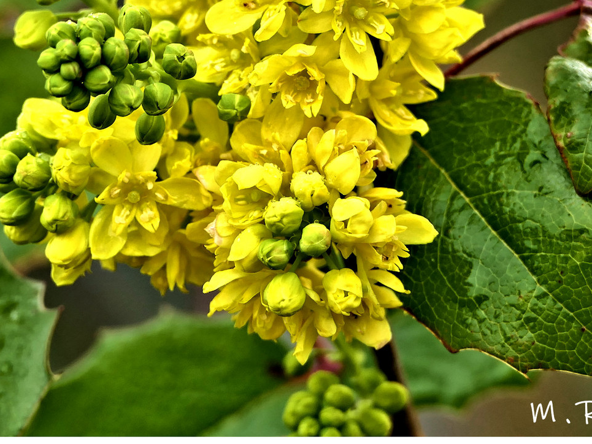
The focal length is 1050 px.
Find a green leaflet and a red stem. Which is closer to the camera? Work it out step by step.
Green leaflet: pixel (510, 238), depth ~ 13.9 cm
Red stem: pixel (554, 17), depth ~ 16.0 cm
Compare the depths: 13.9 < 16.0
Answer: green leaflet
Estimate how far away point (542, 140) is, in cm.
14.2
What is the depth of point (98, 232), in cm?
13.7
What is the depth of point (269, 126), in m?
0.134
